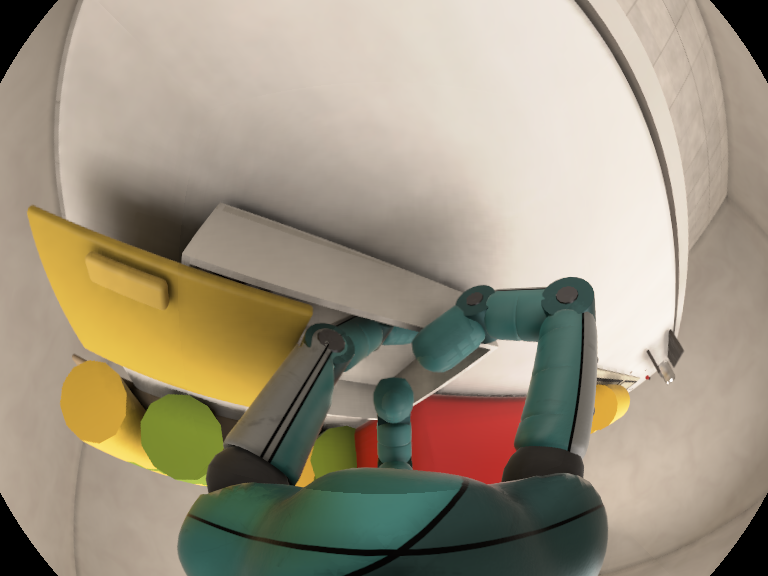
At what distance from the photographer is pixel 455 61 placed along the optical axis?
0.066 metres

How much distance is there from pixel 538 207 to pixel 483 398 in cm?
24.7

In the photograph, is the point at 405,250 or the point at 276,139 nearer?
the point at 276,139

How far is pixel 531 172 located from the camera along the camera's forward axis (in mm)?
100

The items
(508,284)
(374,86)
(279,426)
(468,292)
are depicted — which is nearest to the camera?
(279,426)

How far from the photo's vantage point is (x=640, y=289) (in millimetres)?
190

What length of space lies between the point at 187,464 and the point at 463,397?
31.2cm

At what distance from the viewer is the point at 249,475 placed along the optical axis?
1.54 inches

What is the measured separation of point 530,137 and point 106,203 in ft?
0.680

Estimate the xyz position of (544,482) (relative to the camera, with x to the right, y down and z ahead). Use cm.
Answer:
(2.9, 3.5, 3.2)

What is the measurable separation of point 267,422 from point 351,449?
0.291 m

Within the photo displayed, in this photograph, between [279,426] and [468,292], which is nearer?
[279,426]

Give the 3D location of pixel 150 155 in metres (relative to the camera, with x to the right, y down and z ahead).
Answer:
(-0.099, -0.056, 0.069)

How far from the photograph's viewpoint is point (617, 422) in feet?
5.523

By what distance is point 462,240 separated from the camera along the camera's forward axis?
0.124 m

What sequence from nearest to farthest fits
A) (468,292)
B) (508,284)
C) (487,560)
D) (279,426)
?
(487,560) → (279,426) → (468,292) → (508,284)

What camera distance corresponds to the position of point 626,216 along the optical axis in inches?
4.74

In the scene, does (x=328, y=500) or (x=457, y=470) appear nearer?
(x=328, y=500)

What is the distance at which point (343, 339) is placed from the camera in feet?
0.290

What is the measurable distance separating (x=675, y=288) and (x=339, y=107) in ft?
1.594

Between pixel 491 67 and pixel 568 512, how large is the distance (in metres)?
0.127

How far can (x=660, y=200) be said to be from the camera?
0.363 ft

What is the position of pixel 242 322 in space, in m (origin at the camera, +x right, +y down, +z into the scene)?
(-0.048, 0.012, 0.080)
